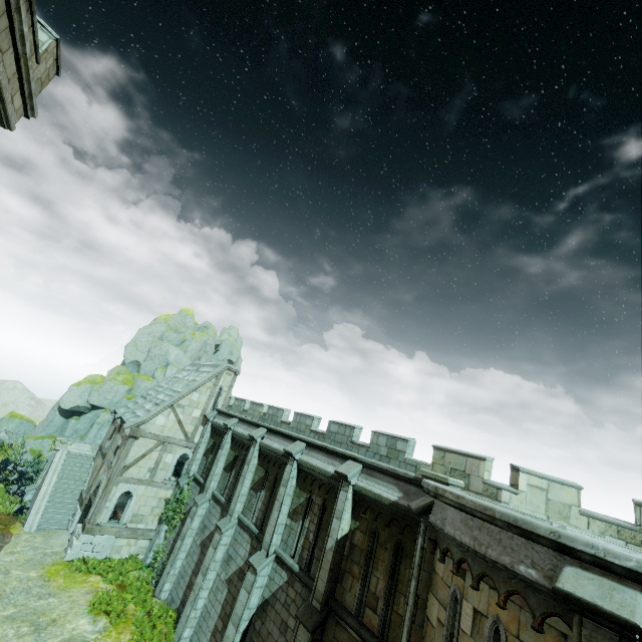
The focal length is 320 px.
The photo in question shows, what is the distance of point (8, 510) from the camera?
21453mm

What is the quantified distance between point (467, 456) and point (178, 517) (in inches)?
726

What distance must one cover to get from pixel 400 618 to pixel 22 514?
2609cm

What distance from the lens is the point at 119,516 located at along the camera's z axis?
21562 mm

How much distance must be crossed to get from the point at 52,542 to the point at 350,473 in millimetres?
20926

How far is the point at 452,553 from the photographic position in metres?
6.69

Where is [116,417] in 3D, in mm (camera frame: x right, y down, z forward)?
(-15123, 7172, 23781)

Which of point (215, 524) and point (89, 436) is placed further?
point (89, 436)

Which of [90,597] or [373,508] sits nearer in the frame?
[373,508]

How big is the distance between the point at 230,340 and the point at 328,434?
4278 centimetres

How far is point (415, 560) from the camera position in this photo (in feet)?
25.8

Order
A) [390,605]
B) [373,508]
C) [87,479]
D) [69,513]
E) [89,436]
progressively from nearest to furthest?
1. [390,605]
2. [373,508]
3. [69,513]
4. [87,479]
5. [89,436]

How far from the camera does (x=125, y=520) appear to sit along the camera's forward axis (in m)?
20.1

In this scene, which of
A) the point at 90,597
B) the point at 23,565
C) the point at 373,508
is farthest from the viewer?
the point at 23,565

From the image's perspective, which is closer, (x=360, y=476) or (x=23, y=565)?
(x=360, y=476)

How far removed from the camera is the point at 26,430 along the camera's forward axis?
112ft

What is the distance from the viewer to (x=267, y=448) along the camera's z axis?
16625 mm

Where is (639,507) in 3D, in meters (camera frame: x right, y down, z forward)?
(10.62, 6.20, 10.70)

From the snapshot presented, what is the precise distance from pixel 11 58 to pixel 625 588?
523 inches

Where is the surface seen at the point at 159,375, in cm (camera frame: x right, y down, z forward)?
(-1799, 611, 3588)

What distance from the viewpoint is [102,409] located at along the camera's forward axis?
107 feet

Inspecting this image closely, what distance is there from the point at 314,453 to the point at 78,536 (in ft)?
52.3

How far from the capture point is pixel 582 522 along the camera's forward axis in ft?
36.6
